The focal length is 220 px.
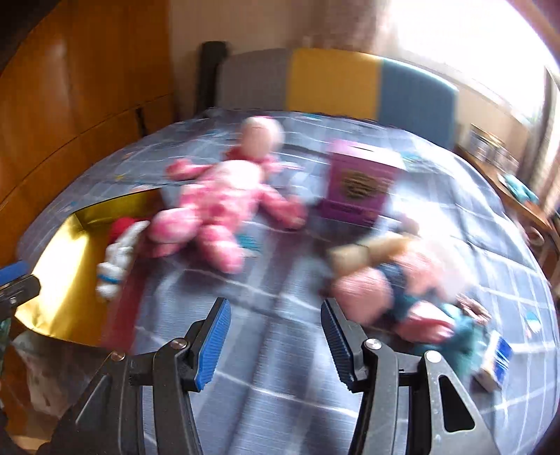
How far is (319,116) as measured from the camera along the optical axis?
684mm

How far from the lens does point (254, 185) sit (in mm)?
290

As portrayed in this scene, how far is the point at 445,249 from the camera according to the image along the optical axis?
221 millimetres

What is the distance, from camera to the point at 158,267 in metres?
0.27

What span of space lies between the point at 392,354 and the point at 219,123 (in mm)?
879

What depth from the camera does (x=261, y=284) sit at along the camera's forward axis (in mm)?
253

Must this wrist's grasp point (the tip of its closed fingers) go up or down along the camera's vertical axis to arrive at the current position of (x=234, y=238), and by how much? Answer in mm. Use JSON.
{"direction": "up", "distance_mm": 45}

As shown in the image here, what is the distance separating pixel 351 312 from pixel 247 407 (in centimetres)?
13.9

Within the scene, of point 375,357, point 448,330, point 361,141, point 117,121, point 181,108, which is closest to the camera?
point 375,357

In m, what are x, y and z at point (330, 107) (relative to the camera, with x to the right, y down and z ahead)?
(0.230, -0.568, 0.736)

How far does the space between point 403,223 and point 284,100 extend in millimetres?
776

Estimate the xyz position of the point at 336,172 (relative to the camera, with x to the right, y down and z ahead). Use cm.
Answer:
(8.1, -9.6, 26.7)

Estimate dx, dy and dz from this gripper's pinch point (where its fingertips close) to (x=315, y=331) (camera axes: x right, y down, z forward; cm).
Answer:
(4.0, 5.3, 7.6)

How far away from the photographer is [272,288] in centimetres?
24.8

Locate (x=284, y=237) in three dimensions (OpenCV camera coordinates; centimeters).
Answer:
(1.3, -1.0, 30.7)

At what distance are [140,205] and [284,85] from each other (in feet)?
2.60

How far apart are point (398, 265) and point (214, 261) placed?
0.20 m

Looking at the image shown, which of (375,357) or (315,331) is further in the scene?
(315,331)

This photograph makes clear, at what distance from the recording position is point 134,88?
78.2cm

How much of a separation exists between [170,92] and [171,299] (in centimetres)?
149.7

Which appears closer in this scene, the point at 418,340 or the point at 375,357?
the point at 375,357

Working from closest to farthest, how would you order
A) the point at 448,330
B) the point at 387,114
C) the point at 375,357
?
the point at 375,357, the point at 448,330, the point at 387,114

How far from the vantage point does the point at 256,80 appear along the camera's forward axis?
76.0 centimetres

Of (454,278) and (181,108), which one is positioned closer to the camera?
(454,278)

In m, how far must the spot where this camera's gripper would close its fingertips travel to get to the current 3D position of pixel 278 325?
0.09

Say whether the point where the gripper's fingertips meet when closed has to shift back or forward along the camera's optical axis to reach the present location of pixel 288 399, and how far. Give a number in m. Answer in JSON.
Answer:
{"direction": "forward", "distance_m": 0.028}

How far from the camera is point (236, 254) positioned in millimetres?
237
